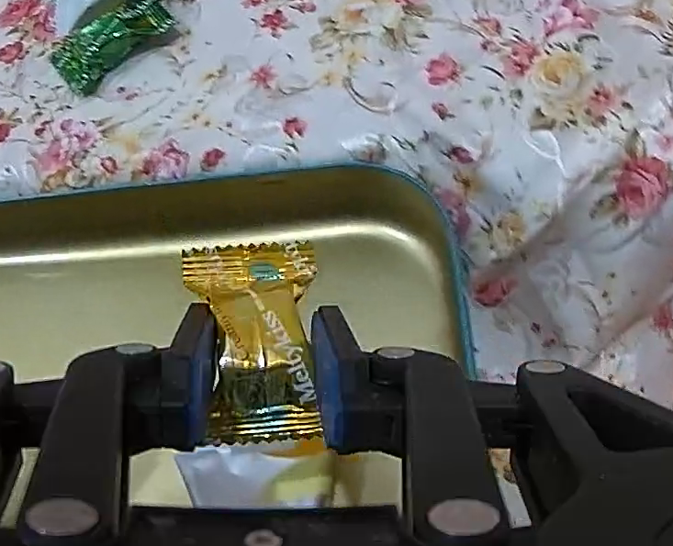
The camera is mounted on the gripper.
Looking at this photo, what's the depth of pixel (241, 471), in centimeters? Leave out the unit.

21

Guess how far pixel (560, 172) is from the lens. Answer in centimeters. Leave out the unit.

24

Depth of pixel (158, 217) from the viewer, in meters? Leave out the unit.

0.27

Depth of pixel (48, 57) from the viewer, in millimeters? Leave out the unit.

305

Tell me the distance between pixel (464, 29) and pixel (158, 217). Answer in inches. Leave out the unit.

6

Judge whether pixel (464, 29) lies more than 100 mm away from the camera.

yes

